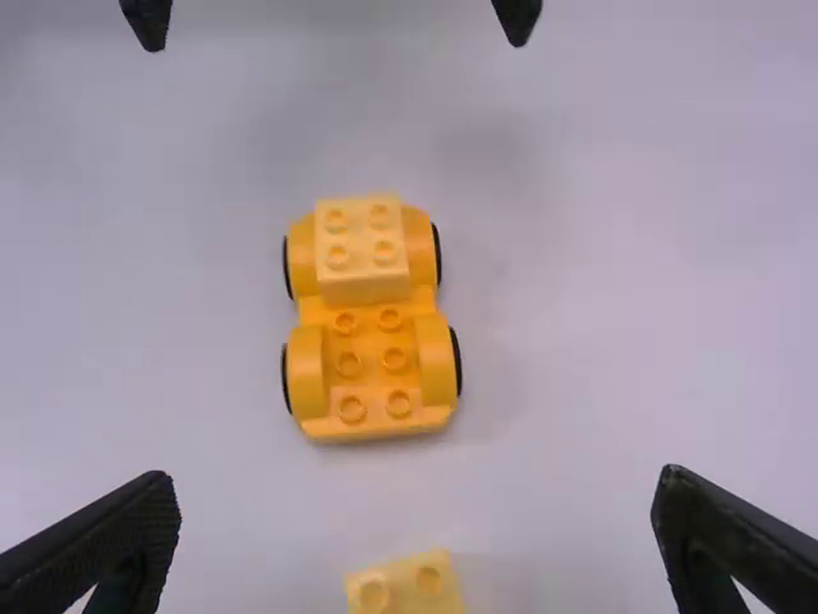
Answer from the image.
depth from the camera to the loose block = 5.7 in
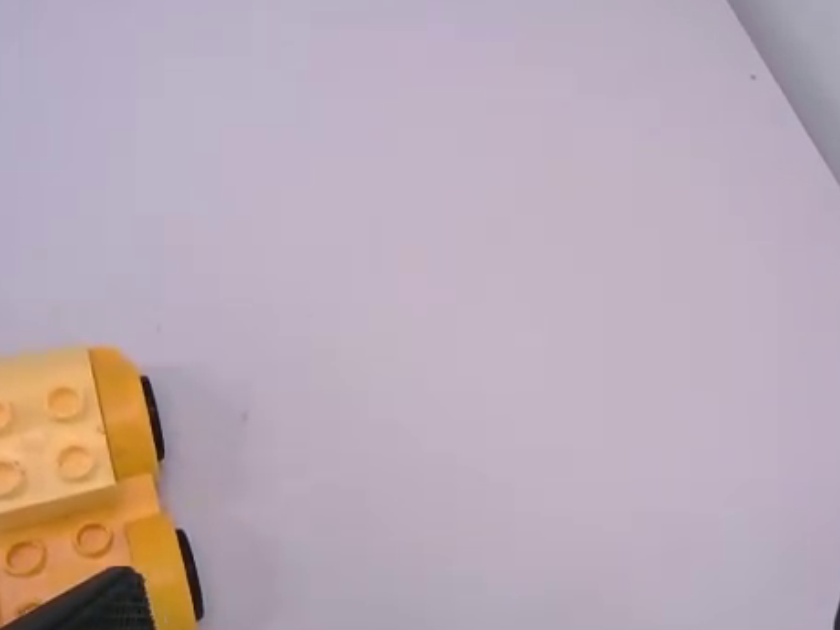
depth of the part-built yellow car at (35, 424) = 7.1 in
